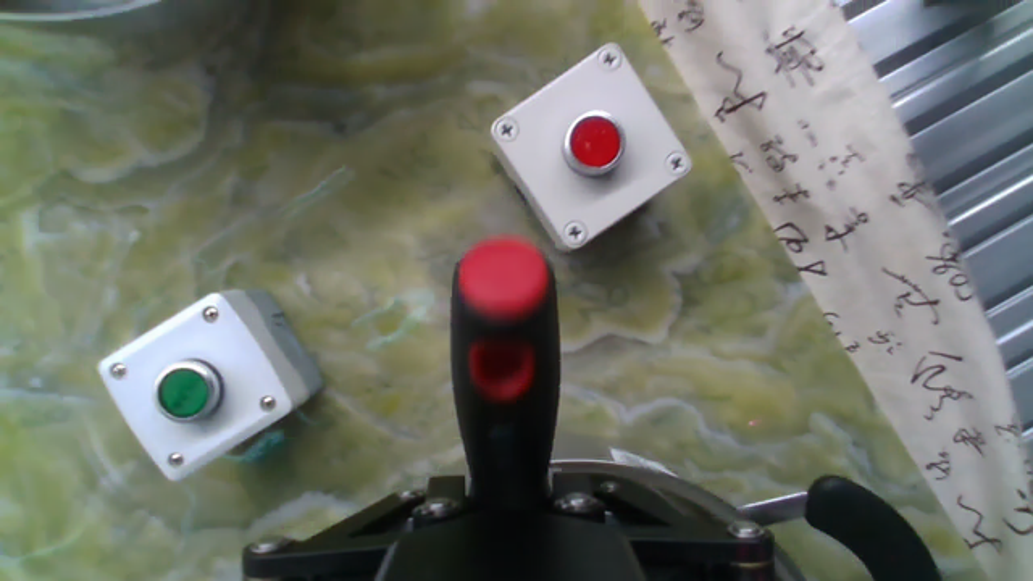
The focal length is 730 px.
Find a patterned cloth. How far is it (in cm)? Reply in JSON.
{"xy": [840, 210], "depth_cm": 43.0}
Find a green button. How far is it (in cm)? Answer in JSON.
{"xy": [204, 388], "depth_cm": 34.8}
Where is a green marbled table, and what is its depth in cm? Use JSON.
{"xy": [372, 192], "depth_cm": 43.0}
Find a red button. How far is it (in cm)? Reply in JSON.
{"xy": [593, 146], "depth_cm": 34.1}
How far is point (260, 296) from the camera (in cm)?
41.3
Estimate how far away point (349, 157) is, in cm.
42.9
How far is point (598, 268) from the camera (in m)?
0.44
